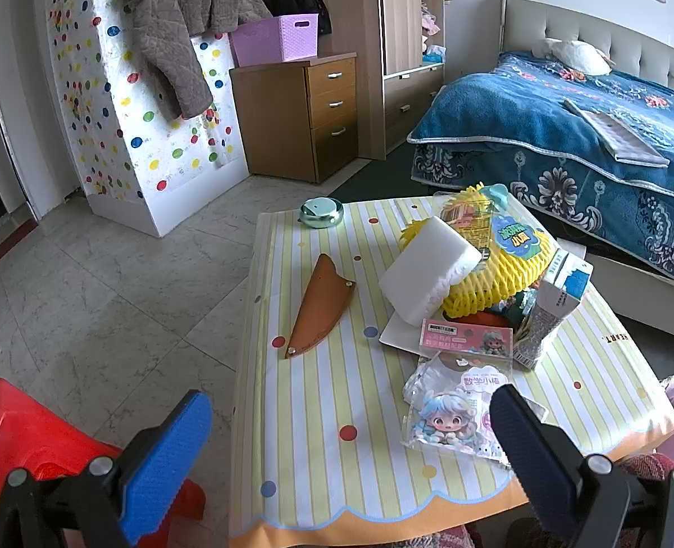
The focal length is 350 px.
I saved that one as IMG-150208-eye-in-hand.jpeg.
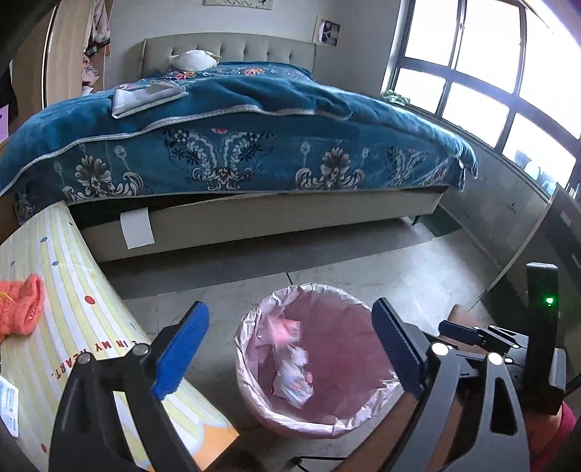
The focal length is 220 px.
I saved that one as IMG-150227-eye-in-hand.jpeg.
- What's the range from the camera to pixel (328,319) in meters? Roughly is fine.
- Pixel (328,319) sits about 0.43 metres away.
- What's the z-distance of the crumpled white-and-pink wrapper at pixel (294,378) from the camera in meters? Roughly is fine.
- I'd estimate 0.37 metres.
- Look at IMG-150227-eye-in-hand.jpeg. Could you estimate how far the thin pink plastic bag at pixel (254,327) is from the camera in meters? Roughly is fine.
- 0.33 metres.
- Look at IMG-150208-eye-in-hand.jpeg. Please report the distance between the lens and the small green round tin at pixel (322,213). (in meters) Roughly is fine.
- Around 0.51 metres.
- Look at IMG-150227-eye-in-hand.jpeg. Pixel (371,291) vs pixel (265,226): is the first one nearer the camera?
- no
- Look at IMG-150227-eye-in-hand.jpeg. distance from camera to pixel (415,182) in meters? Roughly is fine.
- 0.73 metres from the camera.
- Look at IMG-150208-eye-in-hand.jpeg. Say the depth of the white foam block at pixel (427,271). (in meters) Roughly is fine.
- Approximately 0.33 metres.
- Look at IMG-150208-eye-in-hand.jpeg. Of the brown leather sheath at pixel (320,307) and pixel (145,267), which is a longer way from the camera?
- It's pixel (145,267).
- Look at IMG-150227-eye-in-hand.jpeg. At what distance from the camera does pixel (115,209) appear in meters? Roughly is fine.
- Pixel (115,209) sits about 0.41 metres away.
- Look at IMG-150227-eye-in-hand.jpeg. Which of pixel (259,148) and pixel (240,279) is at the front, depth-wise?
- Going with pixel (259,148).
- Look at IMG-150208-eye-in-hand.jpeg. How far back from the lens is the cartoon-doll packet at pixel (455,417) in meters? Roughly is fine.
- The depth is 0.25 metres.
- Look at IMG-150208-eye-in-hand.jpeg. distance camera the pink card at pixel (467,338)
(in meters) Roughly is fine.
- 0.31 metres from the camera.
